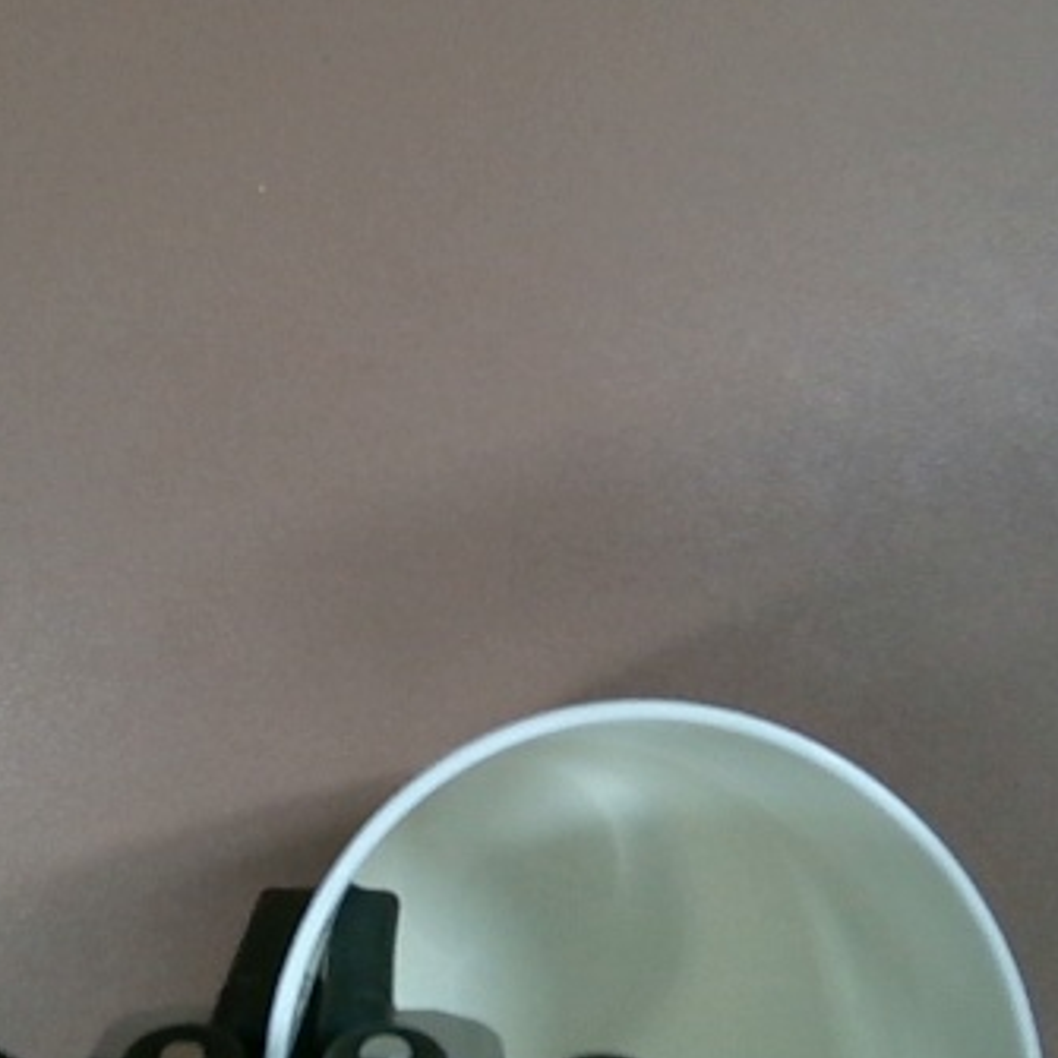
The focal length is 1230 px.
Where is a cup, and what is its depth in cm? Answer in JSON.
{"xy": [671, 885], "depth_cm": 19.9}
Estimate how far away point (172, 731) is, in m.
0.223
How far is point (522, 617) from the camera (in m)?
0.229
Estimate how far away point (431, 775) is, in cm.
14.0
